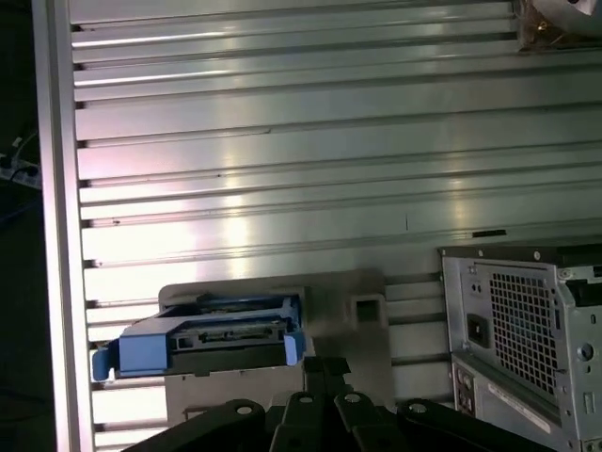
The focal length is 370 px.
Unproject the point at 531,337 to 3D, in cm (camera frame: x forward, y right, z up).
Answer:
(24.7, 15.6, -7.2)

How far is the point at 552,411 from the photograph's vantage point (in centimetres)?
22.3

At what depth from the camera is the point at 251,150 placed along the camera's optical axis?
37.4 centimetres

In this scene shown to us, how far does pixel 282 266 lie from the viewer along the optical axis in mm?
369

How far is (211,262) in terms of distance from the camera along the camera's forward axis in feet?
1.211

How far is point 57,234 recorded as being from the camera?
0.368 m

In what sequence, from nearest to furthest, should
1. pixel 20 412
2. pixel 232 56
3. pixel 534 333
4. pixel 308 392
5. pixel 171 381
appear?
pixel 308 392 < pixel 534 333 < pixel 171 381 < pixel 232 56 < pixel 20 412

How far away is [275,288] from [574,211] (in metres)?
0.312

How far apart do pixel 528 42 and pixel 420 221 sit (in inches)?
8.30

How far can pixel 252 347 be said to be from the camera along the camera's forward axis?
21.2 cm

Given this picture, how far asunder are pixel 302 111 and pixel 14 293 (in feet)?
4.128

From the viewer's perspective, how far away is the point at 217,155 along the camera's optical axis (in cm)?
37.4

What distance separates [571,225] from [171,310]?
1.284ft

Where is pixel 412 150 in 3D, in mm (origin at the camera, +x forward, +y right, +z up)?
(375, 115, 81)

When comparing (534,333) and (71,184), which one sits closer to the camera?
(534,333)

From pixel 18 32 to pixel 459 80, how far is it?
146.2cm

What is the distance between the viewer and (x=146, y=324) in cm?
24.1

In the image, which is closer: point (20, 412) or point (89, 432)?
point (89, 432)

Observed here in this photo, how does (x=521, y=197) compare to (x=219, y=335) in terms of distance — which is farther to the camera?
(x=521, y=197)

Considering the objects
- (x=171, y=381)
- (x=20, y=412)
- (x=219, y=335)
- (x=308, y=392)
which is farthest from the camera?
(x=20, y=412)

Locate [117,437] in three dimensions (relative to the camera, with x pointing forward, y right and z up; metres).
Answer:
(0.361, -0.178, -0.202)

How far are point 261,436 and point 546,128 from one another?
16.27 inches

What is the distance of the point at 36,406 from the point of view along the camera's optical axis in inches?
46.24
